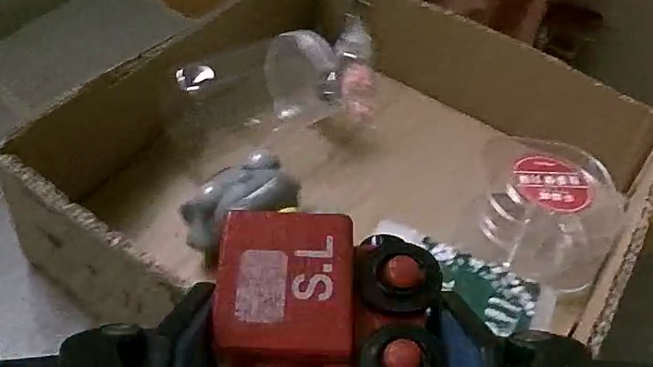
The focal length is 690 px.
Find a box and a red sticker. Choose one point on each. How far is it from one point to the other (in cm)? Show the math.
Box: at (92, 178), depth ≈ 33.7 cm
Red sticker: at (548, 182), depth ≈ 32.4 cm
Offset in the image plane ≈ 22.9 cm
Depth offset = 33.7 − 32.4 = 1.3 cm
Straight-line distance = √(offset in the image plane² + depth offset²) = √(22.9² + 1.3²) = 22.9 cm
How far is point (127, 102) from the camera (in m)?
0.336
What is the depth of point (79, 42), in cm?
45.7
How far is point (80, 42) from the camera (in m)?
0.457
